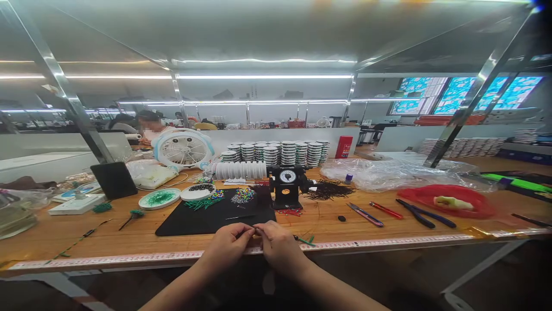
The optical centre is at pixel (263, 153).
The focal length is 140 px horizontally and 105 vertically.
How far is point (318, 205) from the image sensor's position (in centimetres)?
43.6

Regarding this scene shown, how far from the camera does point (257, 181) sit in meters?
0.571

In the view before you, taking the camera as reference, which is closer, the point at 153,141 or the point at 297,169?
the point at 297,169

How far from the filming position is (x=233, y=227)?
27.7cm

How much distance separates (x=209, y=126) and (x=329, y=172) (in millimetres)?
2199

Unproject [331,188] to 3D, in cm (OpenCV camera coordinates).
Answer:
(27.0, 18.5, 53.8)

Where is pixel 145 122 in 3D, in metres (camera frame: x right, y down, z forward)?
(-1.128, -0.388, 1.302)

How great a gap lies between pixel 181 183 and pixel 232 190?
9.77 inches

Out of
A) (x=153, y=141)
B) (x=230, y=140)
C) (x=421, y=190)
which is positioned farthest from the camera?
(x=230, y=140)

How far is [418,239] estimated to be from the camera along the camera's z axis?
12.30 inches

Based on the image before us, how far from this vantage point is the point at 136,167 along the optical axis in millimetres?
617

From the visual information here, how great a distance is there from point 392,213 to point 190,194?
64.5 centimetres

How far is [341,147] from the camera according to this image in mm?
808

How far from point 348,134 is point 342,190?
507 millimetres

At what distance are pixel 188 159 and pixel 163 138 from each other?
8.29 inches

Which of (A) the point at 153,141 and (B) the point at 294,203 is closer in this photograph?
(B) the point at 294,203

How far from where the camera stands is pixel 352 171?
0.592m

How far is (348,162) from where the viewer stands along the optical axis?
0.630m

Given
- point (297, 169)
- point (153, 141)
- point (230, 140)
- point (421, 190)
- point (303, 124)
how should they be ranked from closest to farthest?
point (297, 169) → point (421, 190) → point (153, 141) → point (230, 140) → point (303, 124)

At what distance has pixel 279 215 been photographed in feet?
1.279

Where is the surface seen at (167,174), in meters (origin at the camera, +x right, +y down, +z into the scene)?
(-0.430, 0.128, 0.610)

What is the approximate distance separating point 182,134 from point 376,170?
2.767 ft
